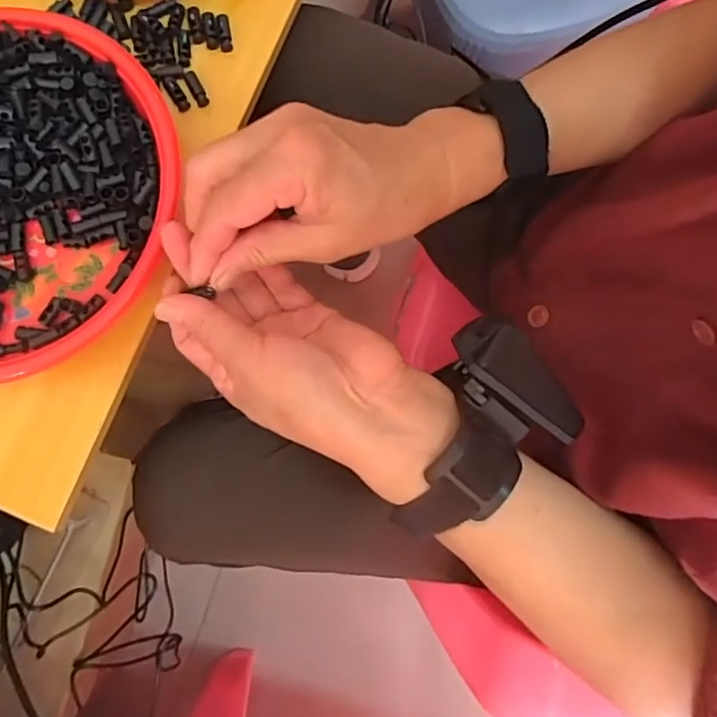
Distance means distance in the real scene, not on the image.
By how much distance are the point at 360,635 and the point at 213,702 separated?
0.227 m

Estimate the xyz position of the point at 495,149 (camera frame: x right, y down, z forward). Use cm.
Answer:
(6.5, -10.0, 27.3)

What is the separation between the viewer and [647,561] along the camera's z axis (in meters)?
0.288

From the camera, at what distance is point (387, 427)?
0.256 meters

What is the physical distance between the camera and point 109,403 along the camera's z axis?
353 millimetres

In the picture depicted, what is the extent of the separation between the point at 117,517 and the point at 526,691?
0.427m

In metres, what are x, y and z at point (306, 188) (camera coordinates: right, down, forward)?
(-0.022, -0.073, 0.237)

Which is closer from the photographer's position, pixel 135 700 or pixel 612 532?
pixel 612 532

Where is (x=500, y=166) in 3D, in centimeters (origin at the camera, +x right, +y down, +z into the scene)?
(6.7, -9.3, 27.6)

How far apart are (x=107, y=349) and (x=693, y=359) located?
0.320 meters

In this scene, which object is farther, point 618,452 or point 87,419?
point 87,419

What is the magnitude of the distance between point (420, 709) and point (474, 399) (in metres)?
0.728

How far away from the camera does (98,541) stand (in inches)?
23.44

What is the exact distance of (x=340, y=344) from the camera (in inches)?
10.88

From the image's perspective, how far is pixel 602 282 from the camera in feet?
1.032

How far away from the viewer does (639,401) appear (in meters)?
0.298

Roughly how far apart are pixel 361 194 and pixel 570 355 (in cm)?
15.3

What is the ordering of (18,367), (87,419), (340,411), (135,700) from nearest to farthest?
(340,411)
(18,367)
(87,419)
(135,700)

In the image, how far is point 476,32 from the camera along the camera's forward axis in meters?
0.615

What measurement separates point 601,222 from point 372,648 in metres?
0.756

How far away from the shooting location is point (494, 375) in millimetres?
267

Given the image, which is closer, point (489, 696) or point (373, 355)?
point (373, 355)

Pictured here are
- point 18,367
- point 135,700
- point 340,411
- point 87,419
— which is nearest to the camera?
point 340,411
